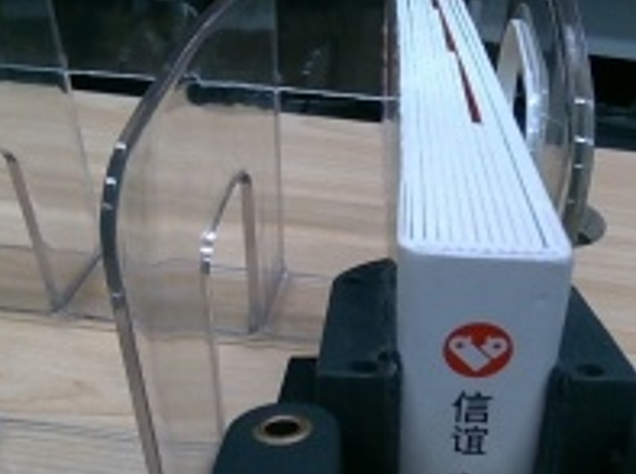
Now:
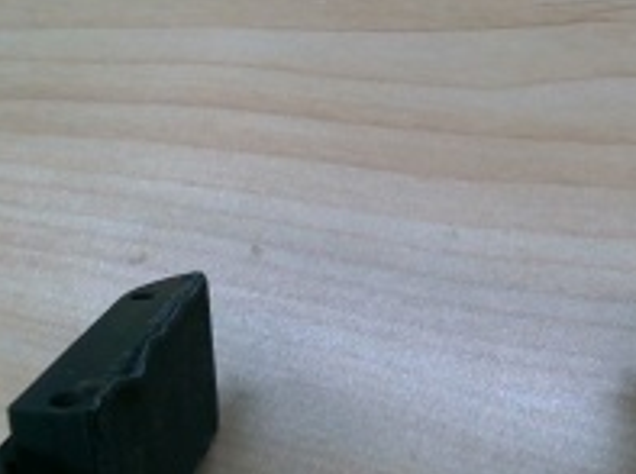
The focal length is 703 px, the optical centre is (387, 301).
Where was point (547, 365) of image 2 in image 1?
out of view
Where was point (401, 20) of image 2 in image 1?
out of view
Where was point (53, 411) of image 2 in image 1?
on the gripper
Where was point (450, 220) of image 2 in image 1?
out of view
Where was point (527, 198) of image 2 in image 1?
out of view
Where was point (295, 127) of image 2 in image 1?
out of view
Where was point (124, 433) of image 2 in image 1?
on the gripper
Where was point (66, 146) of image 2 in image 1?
out of view
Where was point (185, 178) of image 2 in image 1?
out of view
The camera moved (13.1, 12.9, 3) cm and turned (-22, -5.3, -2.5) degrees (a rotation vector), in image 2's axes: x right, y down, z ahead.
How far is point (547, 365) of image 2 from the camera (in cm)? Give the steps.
In image 1: out of view, so can't triangulate
Depth by eye ≈ 10.8 cm
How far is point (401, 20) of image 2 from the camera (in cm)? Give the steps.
In image 1: out of view, so can't triangulate
Depth by eye ≈ 14.4 cm
